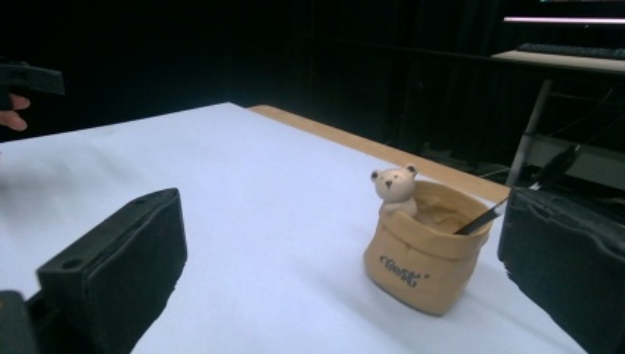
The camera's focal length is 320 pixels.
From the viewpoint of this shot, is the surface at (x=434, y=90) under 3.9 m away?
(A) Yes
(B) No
A
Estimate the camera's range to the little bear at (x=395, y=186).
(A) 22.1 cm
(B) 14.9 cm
A
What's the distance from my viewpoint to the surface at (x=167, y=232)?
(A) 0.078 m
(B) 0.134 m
A
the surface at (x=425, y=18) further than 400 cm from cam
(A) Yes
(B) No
B
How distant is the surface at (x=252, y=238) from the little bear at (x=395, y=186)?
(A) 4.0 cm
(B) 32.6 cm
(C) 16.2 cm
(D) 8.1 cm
C
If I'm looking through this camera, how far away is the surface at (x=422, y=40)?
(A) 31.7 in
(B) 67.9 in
B
